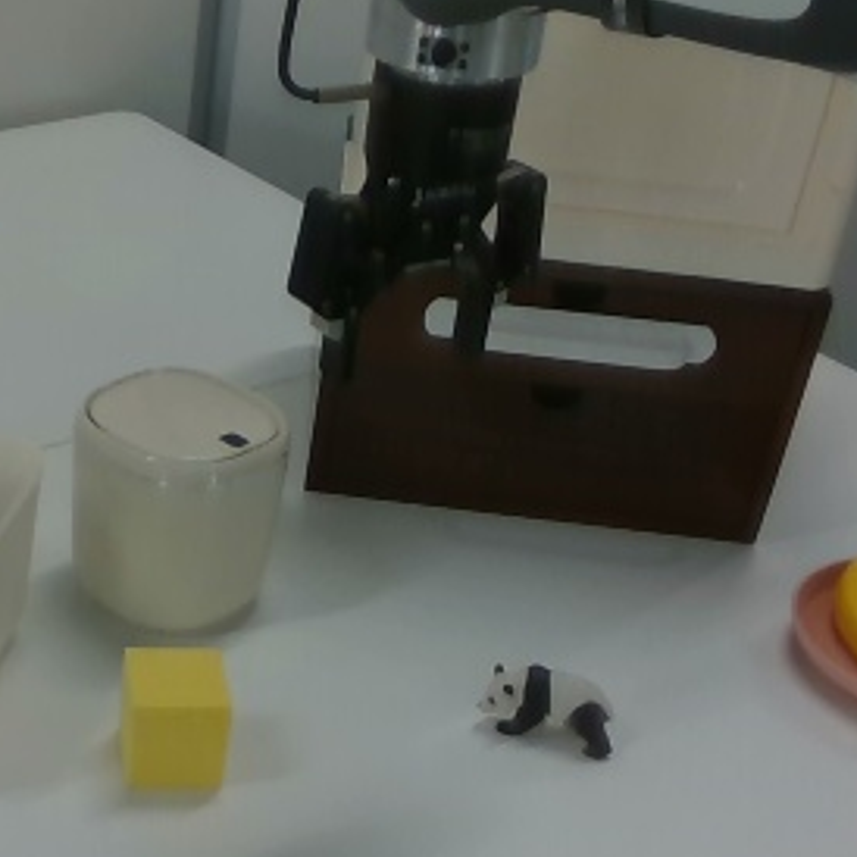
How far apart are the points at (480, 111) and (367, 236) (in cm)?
9.7
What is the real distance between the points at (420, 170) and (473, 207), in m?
0.053
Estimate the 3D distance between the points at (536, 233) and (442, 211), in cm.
7.0
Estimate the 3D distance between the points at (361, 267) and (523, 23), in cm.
14.9
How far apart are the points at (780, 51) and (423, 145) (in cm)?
27.4
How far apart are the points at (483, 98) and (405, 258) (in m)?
0.092
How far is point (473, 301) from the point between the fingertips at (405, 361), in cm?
5.1
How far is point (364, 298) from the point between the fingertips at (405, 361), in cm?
6.7
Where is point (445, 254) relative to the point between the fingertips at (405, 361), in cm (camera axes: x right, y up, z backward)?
1.7, 5.2, 3.9
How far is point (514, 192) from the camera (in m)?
1.023
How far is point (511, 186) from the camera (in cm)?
101.9
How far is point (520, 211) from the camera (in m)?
1.028
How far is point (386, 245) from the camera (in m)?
0.991
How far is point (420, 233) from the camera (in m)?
0.983
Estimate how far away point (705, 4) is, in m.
0.706
